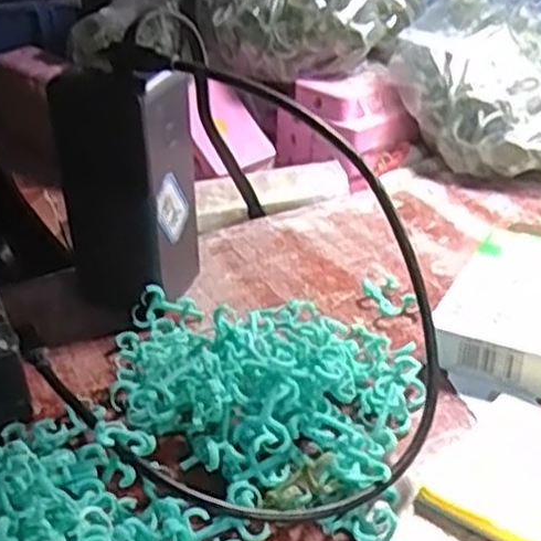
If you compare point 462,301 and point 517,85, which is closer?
point 462,301

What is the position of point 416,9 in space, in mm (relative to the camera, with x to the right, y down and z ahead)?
(100, -180, 586)

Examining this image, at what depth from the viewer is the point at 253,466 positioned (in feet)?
1.067

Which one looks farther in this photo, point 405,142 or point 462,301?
point 405,142

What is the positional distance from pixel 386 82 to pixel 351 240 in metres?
0.140

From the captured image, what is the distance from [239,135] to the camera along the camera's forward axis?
24.09 inches

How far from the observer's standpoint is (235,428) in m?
0.335

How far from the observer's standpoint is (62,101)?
0.376 m

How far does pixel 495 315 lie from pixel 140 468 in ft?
0.603

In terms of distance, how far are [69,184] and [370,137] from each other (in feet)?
0.800

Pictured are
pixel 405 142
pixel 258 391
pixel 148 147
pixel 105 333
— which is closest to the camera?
pixel 258 391

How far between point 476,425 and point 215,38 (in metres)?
0.358

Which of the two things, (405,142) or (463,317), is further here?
(405,142)

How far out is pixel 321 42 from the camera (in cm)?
57.3

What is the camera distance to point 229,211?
0.538 m

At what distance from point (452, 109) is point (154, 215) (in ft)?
0.765

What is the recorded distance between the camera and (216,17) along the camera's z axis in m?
0.595

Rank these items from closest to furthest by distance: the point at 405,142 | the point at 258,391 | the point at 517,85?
the point at 258,391
the point at 517,85
the point at 405,142

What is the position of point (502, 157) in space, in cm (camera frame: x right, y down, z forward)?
(14.7, -7.1, 53.5)

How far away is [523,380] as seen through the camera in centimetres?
37.8

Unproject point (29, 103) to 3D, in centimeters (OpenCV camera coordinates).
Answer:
(-20.6, -14.3, 69.7)

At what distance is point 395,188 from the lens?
554mm

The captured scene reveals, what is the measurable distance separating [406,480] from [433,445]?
3.0 centimetres
